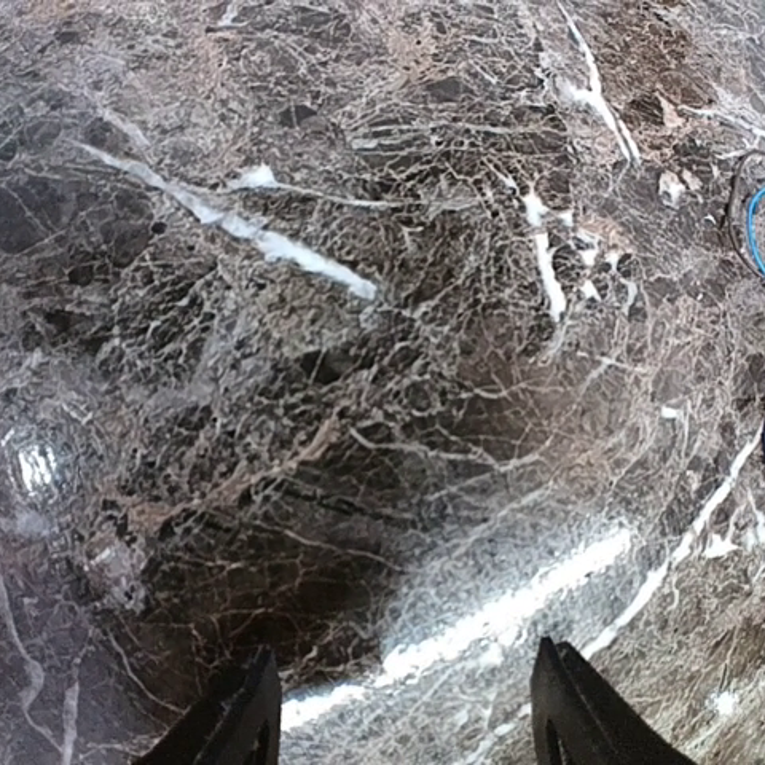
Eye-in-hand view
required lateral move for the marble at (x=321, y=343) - left
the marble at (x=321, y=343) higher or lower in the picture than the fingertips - higher
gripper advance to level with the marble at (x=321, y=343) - 5.8 centimeters
